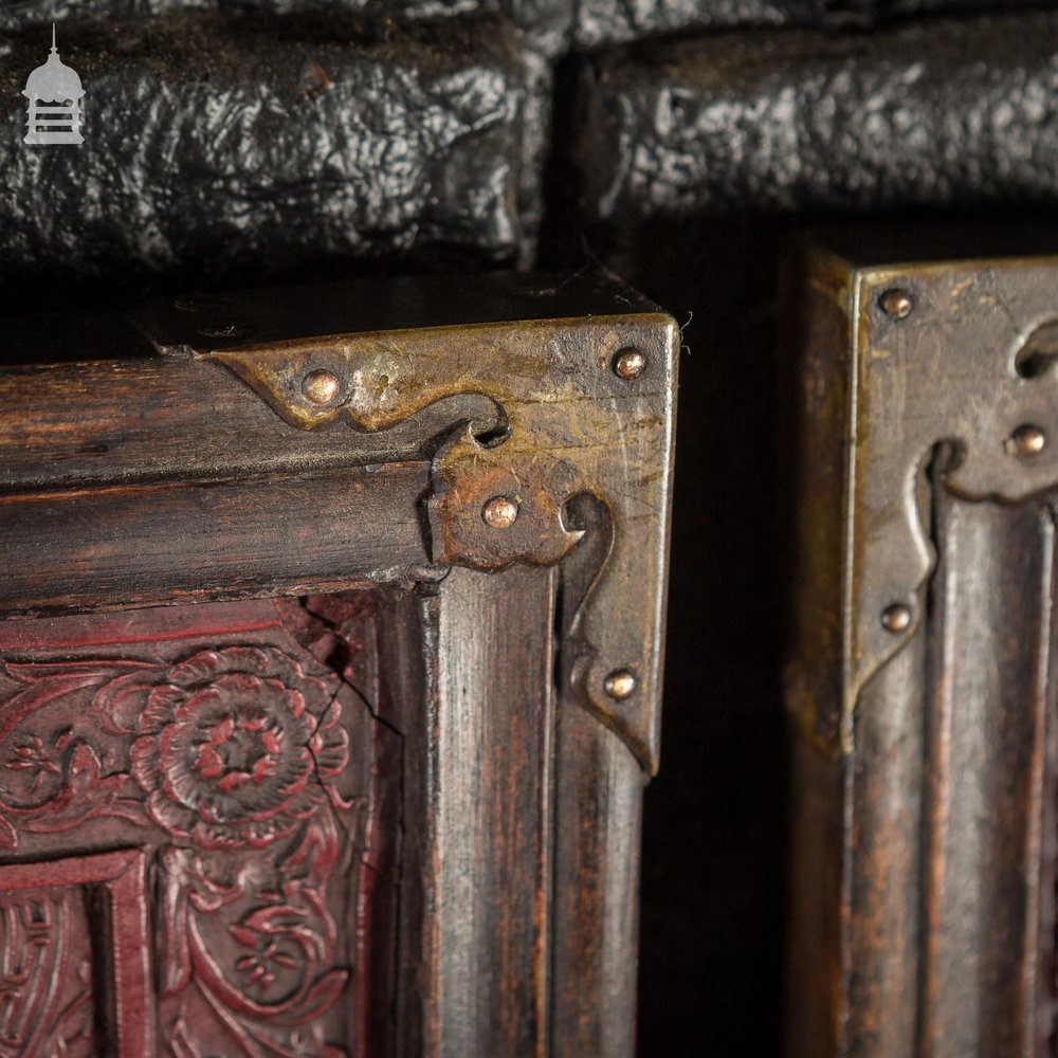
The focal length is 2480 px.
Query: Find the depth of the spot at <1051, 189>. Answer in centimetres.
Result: 32.1 centimetres
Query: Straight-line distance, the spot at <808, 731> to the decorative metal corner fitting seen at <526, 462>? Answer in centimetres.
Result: 6.0 centimetres
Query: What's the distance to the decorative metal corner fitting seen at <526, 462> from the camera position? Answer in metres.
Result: 0.278 metres
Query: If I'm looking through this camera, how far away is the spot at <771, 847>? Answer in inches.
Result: 13.6 inches
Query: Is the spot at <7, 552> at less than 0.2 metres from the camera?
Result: No
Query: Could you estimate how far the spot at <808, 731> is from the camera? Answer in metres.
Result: 0.314 metres
